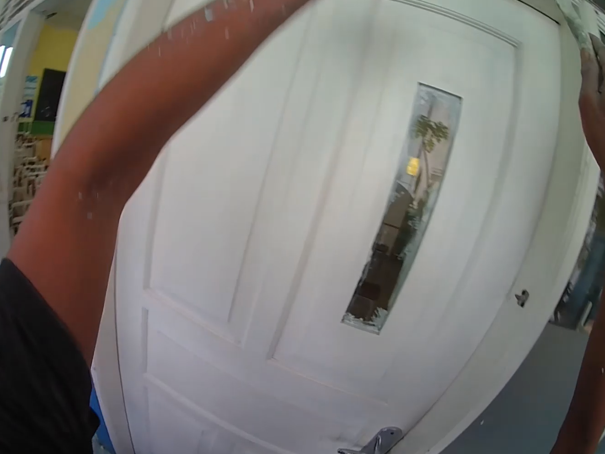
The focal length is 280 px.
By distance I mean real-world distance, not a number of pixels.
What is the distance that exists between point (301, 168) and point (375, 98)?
0.161m

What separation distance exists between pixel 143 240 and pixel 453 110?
0.659 meters

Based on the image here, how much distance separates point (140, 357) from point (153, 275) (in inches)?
12.49

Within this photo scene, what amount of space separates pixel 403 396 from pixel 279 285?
33.4 cm

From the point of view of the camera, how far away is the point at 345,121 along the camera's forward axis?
0.406 m

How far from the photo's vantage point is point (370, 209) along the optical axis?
16.64 inches

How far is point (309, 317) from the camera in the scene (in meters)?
0.482

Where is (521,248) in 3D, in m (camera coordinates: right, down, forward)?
(0.363, 0.043, 0.359)

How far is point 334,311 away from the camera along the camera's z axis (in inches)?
18.39

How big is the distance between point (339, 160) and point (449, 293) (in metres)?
0.284

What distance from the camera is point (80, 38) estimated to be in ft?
1.338

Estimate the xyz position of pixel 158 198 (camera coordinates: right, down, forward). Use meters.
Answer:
(-0.300, -0.056, 0.532)

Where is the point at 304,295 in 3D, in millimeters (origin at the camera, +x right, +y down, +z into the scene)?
(4, 117, 476)

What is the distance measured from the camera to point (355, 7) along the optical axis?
362 mm

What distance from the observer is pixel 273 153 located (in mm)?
444

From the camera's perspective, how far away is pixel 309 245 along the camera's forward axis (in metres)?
0.457

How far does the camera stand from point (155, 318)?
60.5 cm

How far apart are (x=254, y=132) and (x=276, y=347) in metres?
0.400
